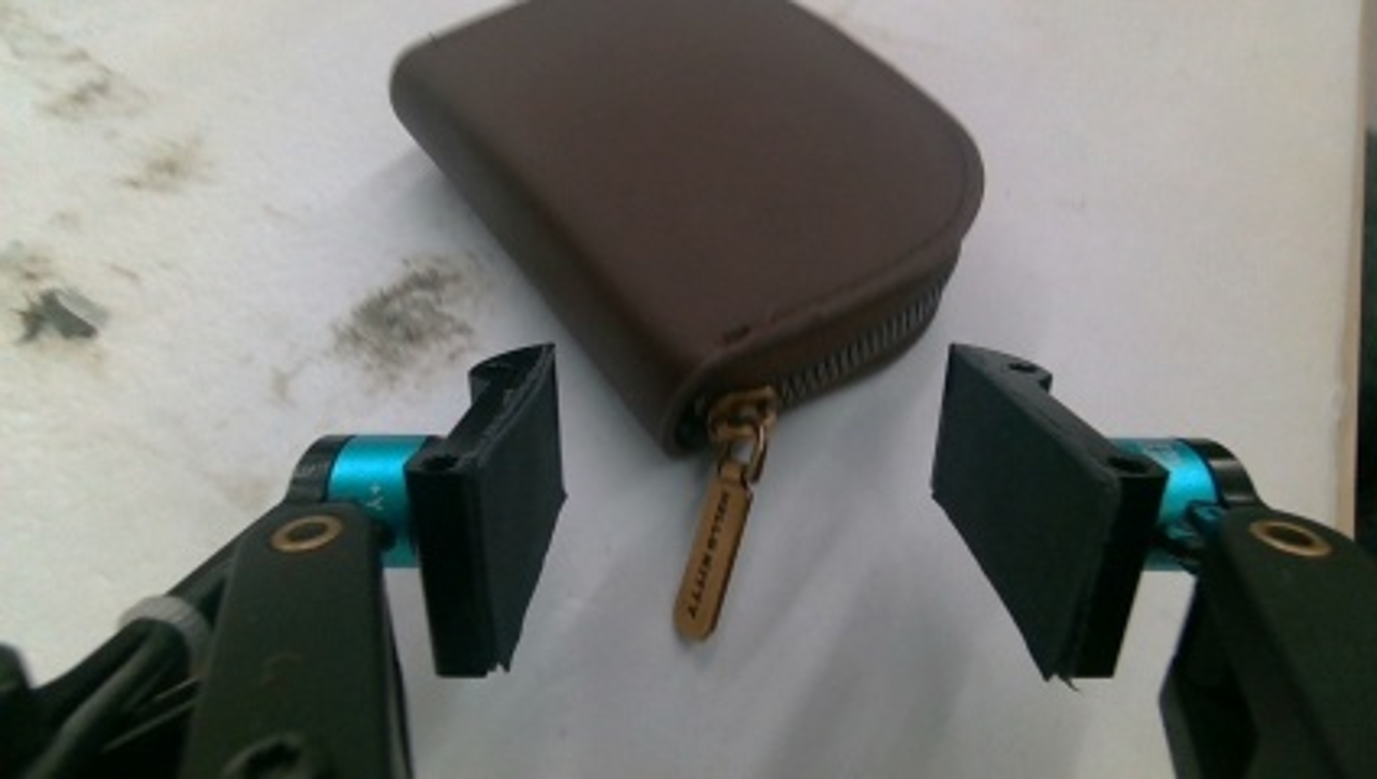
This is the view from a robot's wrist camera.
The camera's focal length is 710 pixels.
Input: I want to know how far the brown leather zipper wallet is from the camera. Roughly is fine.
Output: About 125 millimeters.
